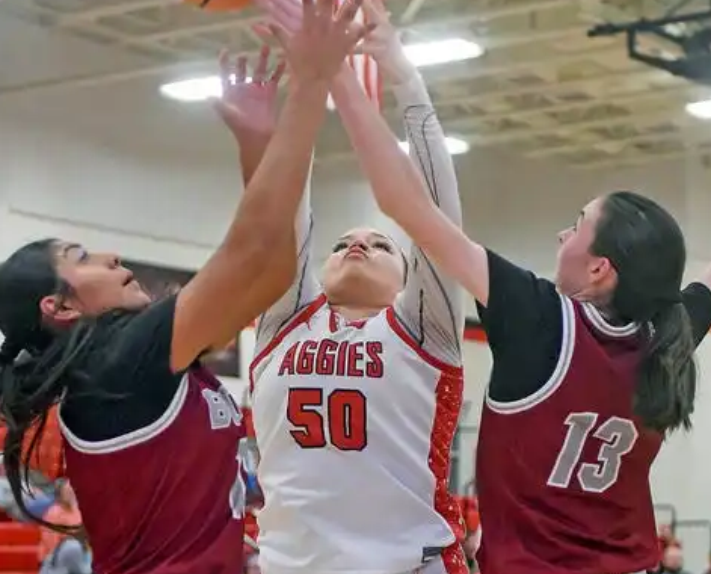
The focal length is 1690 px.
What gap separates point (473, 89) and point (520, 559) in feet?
62.8

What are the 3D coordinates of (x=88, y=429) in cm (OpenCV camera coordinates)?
(-55, 29, 350)

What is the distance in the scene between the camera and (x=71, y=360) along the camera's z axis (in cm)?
350

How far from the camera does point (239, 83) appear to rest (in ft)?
12.2

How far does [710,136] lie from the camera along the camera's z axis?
2427 cm

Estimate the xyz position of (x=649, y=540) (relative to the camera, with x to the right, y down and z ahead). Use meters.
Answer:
(0.69, 0.59, 3.96)

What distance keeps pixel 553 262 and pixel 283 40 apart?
23.1 meters

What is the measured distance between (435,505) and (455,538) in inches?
4.1

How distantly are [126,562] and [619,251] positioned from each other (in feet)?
4.33

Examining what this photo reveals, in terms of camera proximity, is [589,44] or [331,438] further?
[589,44]

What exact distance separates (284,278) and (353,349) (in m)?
1.08

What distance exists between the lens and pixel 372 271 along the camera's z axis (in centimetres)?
475

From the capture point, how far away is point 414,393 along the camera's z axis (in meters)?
4.49

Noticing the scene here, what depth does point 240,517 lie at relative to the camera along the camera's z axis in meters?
3.62

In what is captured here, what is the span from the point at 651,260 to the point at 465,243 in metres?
0.43

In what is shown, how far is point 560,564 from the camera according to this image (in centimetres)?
381

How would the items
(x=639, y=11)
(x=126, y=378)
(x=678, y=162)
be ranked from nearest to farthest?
(x=126, y=378), (x=639, y=11), (x=678, y=162)

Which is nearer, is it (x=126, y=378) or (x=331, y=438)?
(x=126, y=378)

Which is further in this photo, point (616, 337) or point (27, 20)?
point (27, 20)

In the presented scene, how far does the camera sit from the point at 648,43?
787 inches

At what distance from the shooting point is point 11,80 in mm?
20364

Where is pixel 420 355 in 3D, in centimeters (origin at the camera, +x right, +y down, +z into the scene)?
(17, 18, 451)

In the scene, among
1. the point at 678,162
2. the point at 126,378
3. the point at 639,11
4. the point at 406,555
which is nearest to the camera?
the point at 126,378
